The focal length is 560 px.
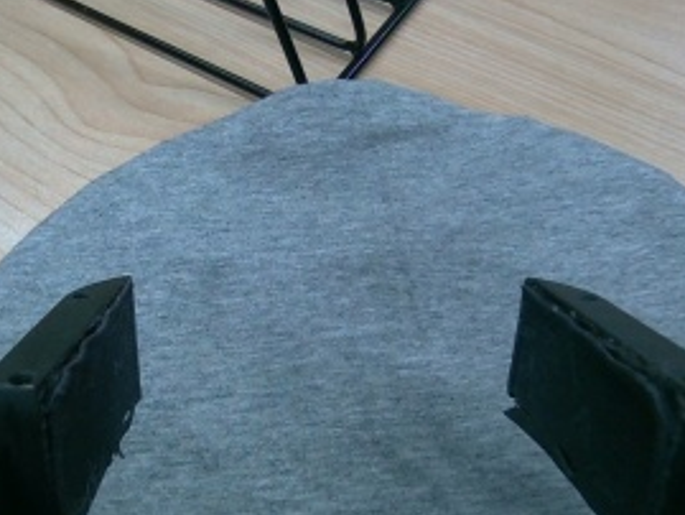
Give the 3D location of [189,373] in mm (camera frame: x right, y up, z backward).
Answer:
(-36, -27, -127)

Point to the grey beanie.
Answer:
(337, 304)

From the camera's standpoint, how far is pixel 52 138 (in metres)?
0.16

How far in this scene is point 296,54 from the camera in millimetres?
174

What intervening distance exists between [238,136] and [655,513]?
12.8 centimetres

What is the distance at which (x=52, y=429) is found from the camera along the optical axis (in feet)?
0.20

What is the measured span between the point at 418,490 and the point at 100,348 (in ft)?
0.26

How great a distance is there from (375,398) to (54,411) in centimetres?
8.1

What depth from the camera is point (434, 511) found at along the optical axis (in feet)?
0.39

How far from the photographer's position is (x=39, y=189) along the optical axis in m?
0.15

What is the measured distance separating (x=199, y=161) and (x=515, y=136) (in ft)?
0.30

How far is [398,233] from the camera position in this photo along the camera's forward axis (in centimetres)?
14.9

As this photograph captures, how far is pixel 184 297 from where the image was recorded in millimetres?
136

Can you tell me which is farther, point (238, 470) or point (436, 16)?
point (436, 16)

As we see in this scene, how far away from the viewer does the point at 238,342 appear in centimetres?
13.2

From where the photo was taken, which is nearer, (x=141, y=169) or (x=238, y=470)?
(x=238, y=470)

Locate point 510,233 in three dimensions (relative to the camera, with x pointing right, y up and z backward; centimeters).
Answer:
(4.3, 0.6, -15.2)

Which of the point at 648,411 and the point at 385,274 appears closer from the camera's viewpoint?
the point at 648,411
